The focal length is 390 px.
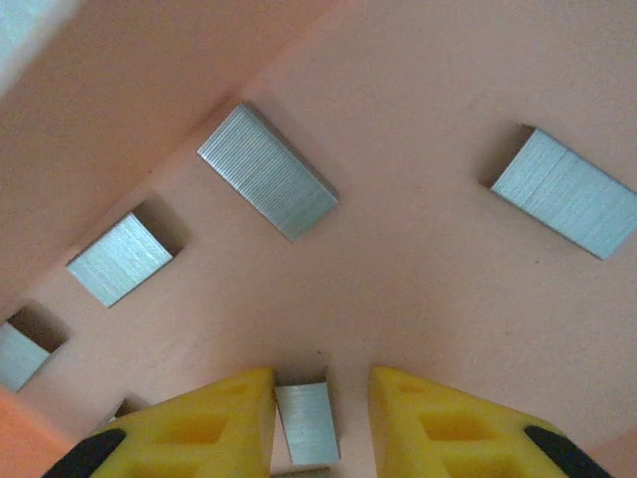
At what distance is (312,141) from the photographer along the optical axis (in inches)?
2.87

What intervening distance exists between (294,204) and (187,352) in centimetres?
4.8

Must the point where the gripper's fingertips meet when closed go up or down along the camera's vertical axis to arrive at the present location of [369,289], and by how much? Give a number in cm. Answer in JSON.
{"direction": "up", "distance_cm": 2.5}

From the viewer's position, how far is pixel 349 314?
0.285ft

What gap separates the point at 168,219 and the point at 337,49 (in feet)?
0.15

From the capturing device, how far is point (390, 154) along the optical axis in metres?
0.07

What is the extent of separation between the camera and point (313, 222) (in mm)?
73

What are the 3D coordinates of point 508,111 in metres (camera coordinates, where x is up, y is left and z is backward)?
(0.023, -0.034, -0.068)

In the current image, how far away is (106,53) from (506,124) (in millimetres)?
63

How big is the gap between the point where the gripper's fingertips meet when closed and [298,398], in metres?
0.006

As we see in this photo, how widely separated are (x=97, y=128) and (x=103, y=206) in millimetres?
33

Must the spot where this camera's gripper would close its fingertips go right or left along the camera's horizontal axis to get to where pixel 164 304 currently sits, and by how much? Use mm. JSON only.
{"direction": "left", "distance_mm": 35}

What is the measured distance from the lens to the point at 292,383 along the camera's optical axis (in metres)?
0.09

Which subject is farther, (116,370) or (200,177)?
(116,370)

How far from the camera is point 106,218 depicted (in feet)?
0.27

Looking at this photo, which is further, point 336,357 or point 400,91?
point 336,357

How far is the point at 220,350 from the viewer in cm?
9.3

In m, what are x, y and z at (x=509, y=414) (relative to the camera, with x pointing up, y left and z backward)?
(-0.030, -0.033, -0.066)

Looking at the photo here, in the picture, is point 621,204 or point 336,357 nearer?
point 621,204

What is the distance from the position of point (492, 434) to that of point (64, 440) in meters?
0.11

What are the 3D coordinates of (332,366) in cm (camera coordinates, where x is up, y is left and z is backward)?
(-3.0, -0.5, -9.2)

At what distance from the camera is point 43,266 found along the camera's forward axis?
0.08 metres

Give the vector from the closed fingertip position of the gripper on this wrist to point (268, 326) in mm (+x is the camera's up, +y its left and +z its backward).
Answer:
(15, 12, 3)

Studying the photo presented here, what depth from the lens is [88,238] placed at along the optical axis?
0.08 m
